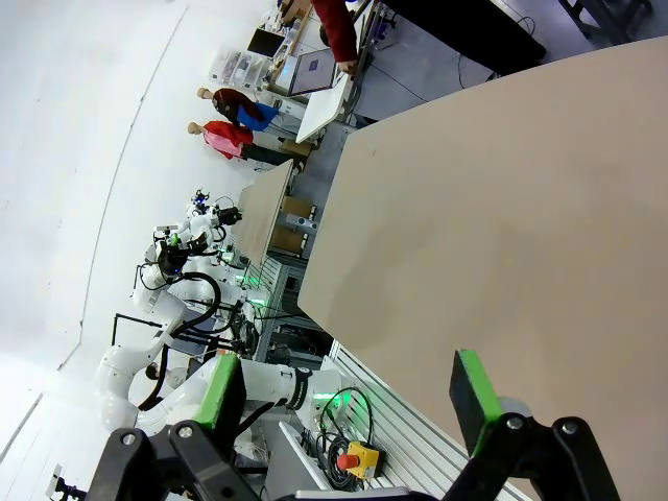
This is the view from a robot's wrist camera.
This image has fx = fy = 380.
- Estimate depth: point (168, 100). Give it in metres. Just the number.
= 4.21
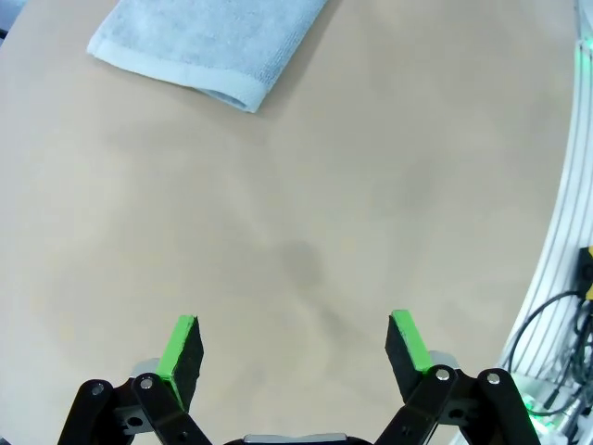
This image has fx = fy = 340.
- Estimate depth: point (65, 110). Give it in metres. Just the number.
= 0.23
